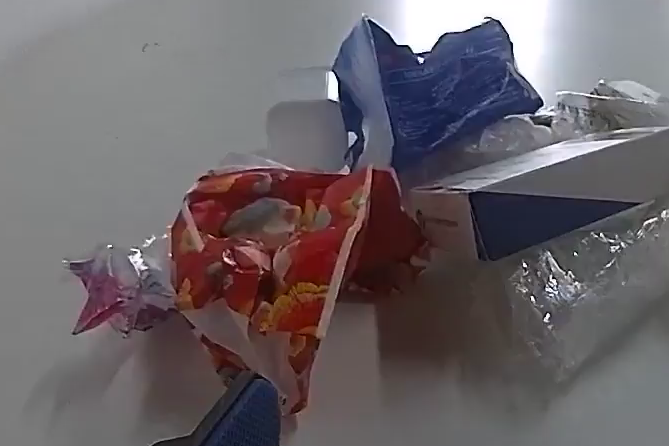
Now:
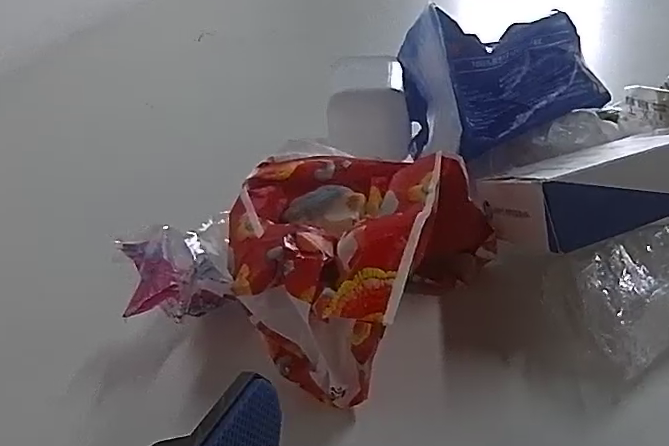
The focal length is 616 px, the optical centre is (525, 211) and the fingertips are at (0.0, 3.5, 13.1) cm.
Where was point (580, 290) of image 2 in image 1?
[508, 296]
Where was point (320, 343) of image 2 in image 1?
[260, 355]
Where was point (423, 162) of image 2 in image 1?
[356, 174]
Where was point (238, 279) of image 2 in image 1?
[181, 294]
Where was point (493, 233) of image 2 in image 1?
[426, 241]
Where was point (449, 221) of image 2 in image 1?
[381, 233]
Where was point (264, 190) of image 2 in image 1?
[204, 204]
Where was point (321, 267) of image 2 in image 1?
[259, 281]
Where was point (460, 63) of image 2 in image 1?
[392, 74]
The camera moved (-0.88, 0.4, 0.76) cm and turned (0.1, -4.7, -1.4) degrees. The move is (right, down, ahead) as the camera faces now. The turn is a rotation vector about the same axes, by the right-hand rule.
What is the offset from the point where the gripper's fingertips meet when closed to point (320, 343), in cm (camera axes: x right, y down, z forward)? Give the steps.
In image 1: (260, 355)
Lens distortion: too large to triangulate
Estimated depth ≈ 19.9 cm
Right of the camera ≈ -7.0 cm
Down from the camera ≈ 4.5 cm
From the fingertips = (right, down, depth) - fingertips = (-7.0, 4.5, 19.9) - (0.0, 3.5, 13.1) = (-7.0, 1.0, 6.8) cm
Between the fingers? no
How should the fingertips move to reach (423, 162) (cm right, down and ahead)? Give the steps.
In image 1: (356, 174)
Lens distortion: too large to triangulate
Estimated depth ≈ 26.0 cm
Right of the camera = (x - centre x) × depth / focal length = (423 - 525) × 26.0 / 616 = -4.3 cm
Down from the camera = (y - centre y) × depth / focal length = (162 - 211) × 26.0 / 616 = -2.1 cm
From the fingertips = (right, down, depth) - fingertips = (-4.3, -2.1, 26.0) - (0.0, 3.5, 13.1) = (-4.3, -5.6, 12.9) cm
Between the fingers? no
